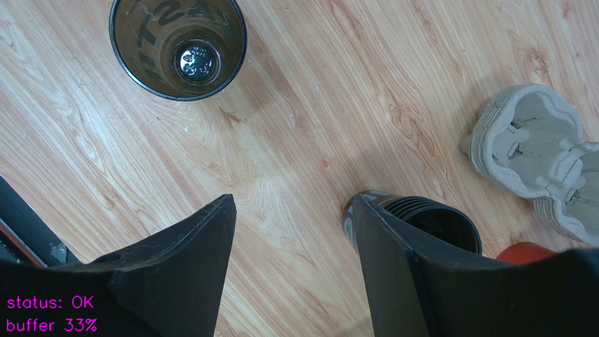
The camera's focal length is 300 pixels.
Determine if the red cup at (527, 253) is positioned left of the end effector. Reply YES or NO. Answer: NO.
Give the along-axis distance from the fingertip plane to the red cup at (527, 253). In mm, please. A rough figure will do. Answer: Around 74 millimetres.
